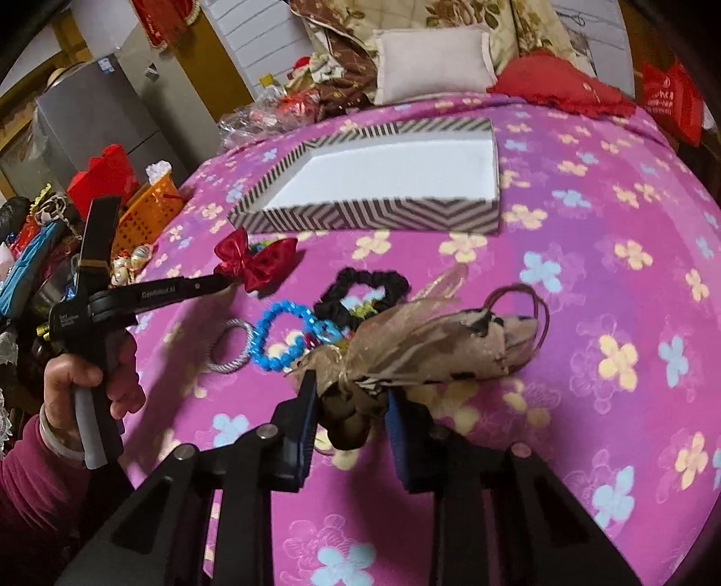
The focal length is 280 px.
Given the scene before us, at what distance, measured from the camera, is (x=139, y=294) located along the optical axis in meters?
0.155

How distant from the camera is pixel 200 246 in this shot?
40.8 centimetres

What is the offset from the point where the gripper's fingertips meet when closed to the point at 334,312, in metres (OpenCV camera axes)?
(-0.011, -0.034, 0.068)

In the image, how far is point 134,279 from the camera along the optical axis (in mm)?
483

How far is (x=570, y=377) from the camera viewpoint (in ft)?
0.396

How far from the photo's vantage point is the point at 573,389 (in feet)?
0.379

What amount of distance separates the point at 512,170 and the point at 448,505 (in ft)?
1.107

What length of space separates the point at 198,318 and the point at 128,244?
47.7 centimetres

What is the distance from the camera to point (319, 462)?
149mm

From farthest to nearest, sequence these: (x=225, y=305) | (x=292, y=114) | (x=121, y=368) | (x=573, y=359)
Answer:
1. (x=292, y=114)
2. (x=225, y=305)
3. (x=121, y=368)
4. (x=573, y=359)

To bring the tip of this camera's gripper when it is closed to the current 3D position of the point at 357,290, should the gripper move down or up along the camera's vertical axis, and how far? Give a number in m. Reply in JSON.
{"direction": "up", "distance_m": 0.051}

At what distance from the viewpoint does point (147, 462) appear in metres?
0.186

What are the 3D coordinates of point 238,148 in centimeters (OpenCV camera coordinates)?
(-39.1, -56.9, 80.8)

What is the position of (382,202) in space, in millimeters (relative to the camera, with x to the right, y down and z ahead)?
(30, -91, 225)

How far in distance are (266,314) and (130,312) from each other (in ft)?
0.384

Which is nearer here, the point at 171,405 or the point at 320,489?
the point at 320,489

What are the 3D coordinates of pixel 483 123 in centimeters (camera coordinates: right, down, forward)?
(19.0, -25.9, 28.7)

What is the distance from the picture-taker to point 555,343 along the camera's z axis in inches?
5.36

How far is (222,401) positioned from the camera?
0.202 meters

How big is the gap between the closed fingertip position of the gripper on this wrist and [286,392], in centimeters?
7.7

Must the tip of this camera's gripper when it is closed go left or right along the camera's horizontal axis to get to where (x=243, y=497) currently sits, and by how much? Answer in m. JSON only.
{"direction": "left", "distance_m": 0.026}

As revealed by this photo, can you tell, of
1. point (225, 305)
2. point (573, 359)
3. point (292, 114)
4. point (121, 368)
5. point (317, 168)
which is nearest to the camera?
point (573, 359)

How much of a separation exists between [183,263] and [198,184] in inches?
18.67

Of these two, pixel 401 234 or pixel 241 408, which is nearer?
pixel 241 408

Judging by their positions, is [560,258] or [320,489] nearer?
[320,489]

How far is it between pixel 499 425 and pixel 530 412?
1.9cm
